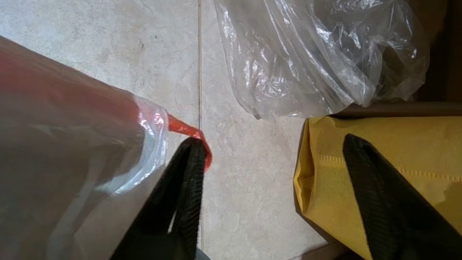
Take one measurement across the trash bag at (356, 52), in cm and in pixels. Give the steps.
True size ≈ 24.9 cm
Edge pixels: (225, 52), (428, 52)
Size in pixels = 428 - 225 = 203 px
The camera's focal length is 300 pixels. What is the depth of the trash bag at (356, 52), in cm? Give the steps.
Distance = focal length · true size / size in pixels = 300 · 24.9 / 203 = 36.8 cm
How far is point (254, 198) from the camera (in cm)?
41.0
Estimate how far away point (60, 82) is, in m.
0.244
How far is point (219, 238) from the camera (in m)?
0.383
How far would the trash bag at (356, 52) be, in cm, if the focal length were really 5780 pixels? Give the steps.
Distance = focal length · true size / size in pixels = 5780 · 24.9 / 203 = 709.0 cm
